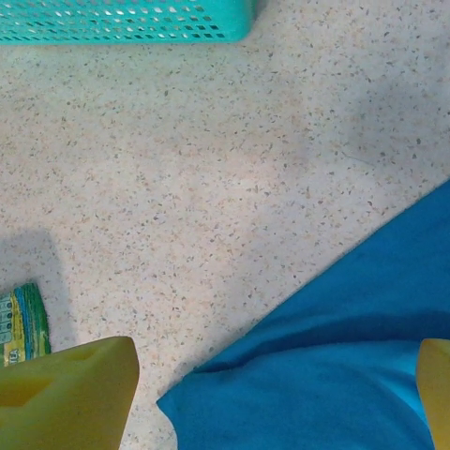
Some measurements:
- the yellow-green snack packet at (7, 323) lateral side vs the fingertips: left
- forward gap from the gripper tips along the gripper's pointing direction to the yellow-green snack packet at (7, 323) (mm): 150
